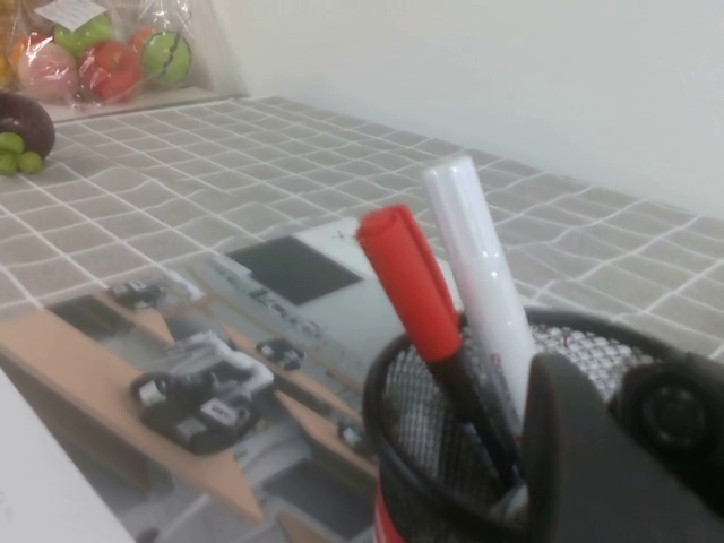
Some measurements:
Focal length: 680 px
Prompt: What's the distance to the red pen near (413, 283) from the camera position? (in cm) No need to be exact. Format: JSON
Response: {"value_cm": 13}

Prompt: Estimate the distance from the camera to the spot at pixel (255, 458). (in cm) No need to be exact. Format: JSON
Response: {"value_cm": 25}

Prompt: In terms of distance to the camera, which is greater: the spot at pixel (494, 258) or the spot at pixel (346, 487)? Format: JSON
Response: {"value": "spot at pixel (346, 487)"}

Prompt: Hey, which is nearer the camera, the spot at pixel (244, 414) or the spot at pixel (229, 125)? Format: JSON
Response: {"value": "spot at pixel (244, 414)"}

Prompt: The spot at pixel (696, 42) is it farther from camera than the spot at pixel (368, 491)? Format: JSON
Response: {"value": true}

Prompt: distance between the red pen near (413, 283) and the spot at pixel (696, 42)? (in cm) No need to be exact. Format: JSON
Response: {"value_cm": 53}

